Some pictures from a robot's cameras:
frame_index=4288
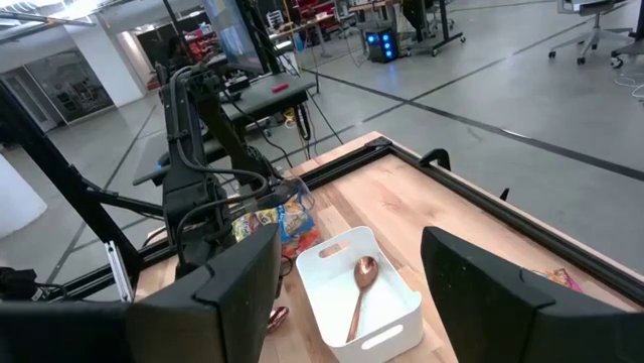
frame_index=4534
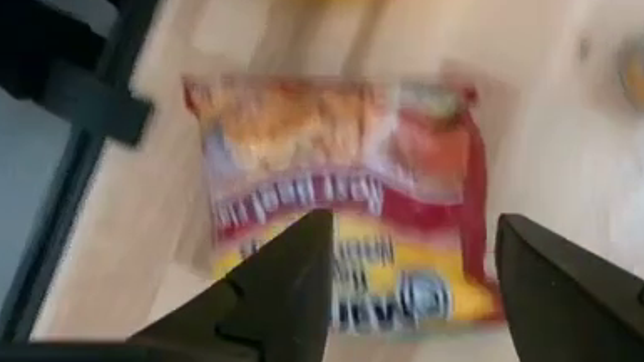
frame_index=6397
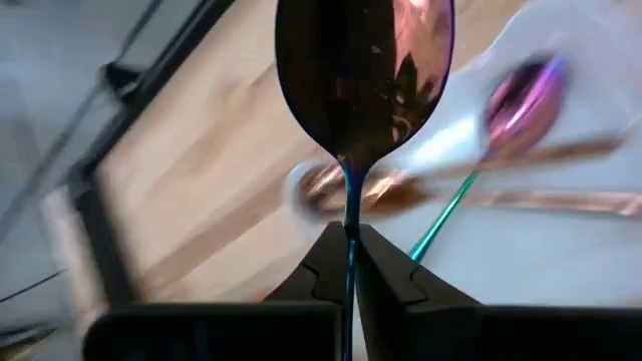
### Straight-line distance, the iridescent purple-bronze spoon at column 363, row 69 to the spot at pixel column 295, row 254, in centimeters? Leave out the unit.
26.8

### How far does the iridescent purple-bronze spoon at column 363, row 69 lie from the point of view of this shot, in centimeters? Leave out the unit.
8.6

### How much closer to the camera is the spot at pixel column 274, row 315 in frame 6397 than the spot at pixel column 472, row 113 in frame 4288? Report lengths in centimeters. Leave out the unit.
284.3

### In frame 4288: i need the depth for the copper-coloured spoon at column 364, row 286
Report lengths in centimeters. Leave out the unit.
54.6

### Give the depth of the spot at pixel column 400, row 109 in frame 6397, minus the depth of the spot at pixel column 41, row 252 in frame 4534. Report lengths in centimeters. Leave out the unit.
-20.2

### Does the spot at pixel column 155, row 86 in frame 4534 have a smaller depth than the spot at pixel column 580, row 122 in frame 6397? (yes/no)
no

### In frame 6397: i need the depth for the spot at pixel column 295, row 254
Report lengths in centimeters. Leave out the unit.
33.1

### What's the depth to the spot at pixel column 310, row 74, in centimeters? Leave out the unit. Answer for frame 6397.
8.6

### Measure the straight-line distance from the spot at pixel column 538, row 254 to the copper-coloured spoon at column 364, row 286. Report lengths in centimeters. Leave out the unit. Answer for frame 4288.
28.2

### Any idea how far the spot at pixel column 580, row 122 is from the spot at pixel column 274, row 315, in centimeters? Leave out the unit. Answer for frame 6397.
25.3

